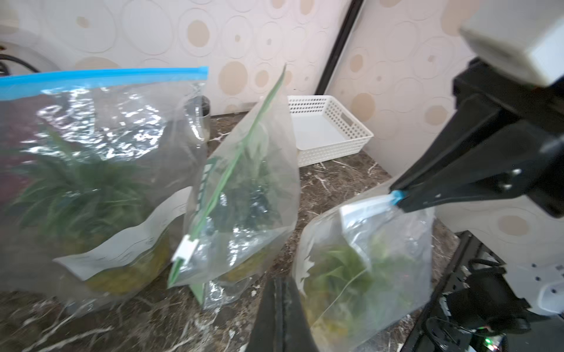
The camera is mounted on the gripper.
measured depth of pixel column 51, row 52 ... 386 mm.
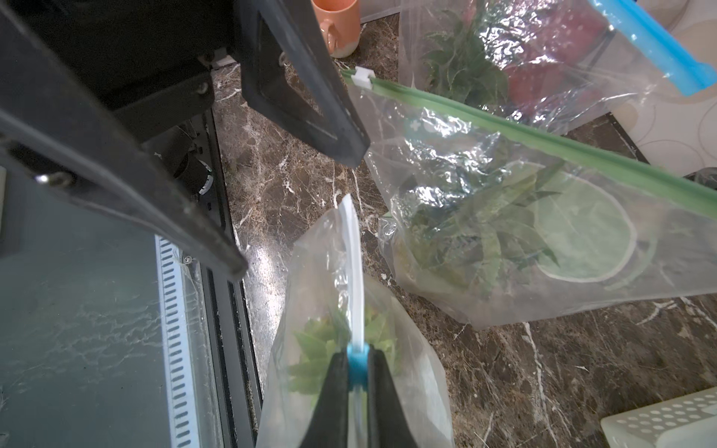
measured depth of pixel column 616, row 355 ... 353 mm.
